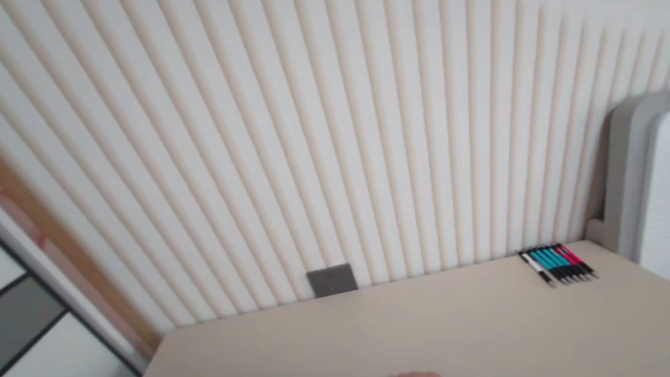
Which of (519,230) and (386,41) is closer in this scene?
(386,41)

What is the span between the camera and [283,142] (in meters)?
0.484

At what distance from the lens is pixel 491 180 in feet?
1.868

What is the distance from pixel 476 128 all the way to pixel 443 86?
0.371 feet

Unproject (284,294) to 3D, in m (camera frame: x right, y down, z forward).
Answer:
(-0.099, 0.286, 0.648)

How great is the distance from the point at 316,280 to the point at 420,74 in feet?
1.737

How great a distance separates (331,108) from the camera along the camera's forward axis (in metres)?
0.465

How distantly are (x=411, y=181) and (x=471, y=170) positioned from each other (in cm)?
11.8

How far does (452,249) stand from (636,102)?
48.9cm

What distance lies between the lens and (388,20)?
0.411 m

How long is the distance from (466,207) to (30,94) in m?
0.693

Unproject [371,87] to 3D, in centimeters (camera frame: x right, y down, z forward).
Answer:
(5.6, -20.0, 45.5)

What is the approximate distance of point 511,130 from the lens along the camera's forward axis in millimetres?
519

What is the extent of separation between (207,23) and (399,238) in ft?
1.762

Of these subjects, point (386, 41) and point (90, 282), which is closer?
point (386, 41)

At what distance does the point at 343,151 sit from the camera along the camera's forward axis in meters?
0.504

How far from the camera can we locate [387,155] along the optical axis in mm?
514

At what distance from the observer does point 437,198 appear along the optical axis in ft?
1.891

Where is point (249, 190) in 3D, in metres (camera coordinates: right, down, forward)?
(-0.135, 0.004, 0.518)

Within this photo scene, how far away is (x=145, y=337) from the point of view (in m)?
0.679
